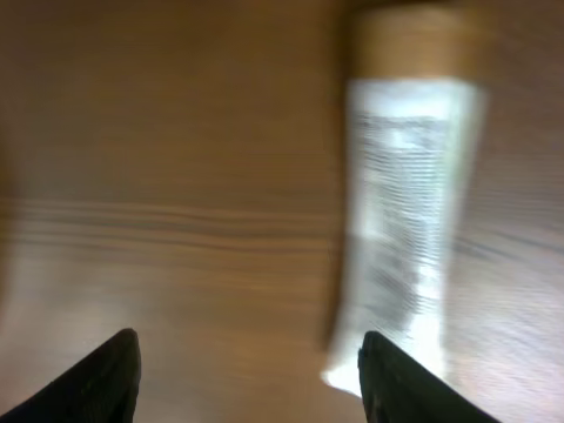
Prompt: Could you tell me how far apart the surface at (294, 380) and the surface at (148, 261) really are?
A: 13.6cm B: 54.6cm C: 109.5cm D: 27.2cm
Response: A: 13.6cm

Prompt: If I drew a straight line from the surface at (423, 347) to the surface at (9, 158), how long would it be?
A: 58.9cm B: 31.7cm C: 17.0cm
Response: B: 31.7cm

Prompt: At what distance from the camera does the surface at (416, 323) appear?
A: 14.0cm B: 24.4cm
Response: B: 24.4cm

Prompt: Work out how far the surface at (9, 158) is from the camera's viewpoint.
A: 15.0cm B: 26.4cm C: 8.5cm
Response: B: 26.4cm

Prompt: please estimate depth for the surface at (420, 272)
A: 37.3cm B: 23.3cm C: 59.7cm
Response: B: 23.3cm

Prompt: Work out which of the surface at (148, 261) and the surface at (249, 79) is closer to the camera.
A: the surface at (249, 79) B: the surface at (148, 261)
Response: A: the surface at (249, 79)

Prompt: How far does the camera sit from the surface at (294, 380)?
A: 60.1cm B: 27.6cm C: 40.8cm D: 18.7cm
Response: B: 27.6cm

